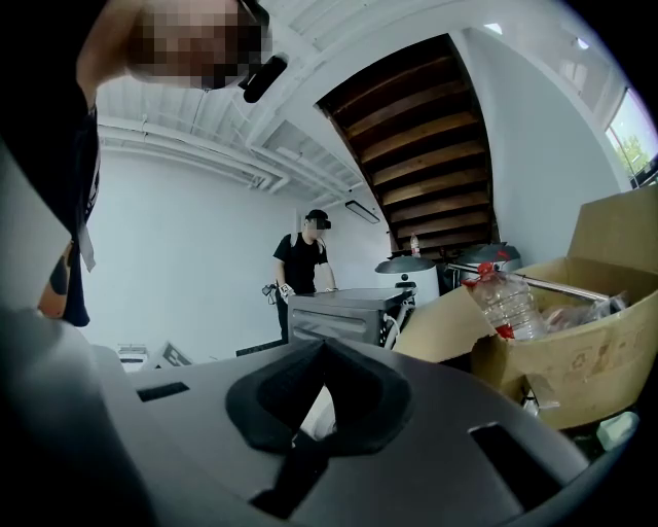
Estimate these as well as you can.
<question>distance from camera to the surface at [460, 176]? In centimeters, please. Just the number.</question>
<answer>115.9</answer>
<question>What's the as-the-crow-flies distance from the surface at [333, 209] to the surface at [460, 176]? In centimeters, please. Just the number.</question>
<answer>220.8</answer>
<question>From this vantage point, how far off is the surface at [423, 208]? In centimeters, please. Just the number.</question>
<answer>160.8</answer>
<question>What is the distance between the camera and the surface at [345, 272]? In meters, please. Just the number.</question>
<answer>3.008</answer>
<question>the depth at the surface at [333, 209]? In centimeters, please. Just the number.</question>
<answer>299.5</answer>
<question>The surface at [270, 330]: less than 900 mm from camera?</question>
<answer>No</answer>
